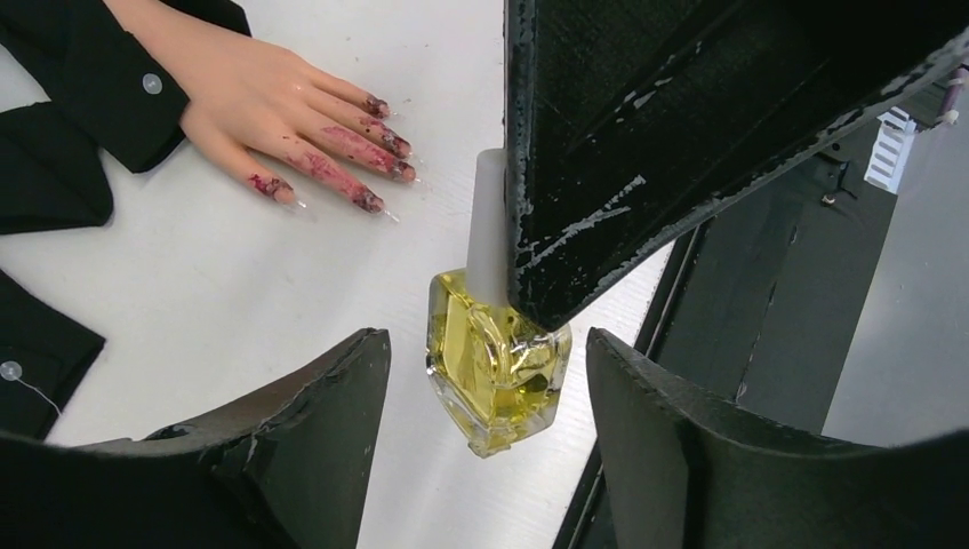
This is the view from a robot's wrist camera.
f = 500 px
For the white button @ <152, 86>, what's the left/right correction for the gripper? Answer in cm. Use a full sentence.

I need to move sideways to line up with the white button @ <152, 86>, and the move is 20.4 cm left.

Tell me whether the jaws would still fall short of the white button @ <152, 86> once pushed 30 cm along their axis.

no

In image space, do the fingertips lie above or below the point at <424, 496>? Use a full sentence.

In the camera image, the fingertips are above the point at <424, 496>.

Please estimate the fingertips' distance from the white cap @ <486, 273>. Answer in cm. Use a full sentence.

From the end effector fingertips to the white cap @ <486, 273> it is 5.0 cm.

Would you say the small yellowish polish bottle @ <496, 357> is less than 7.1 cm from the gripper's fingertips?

yes

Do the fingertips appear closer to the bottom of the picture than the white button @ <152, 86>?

Yes.

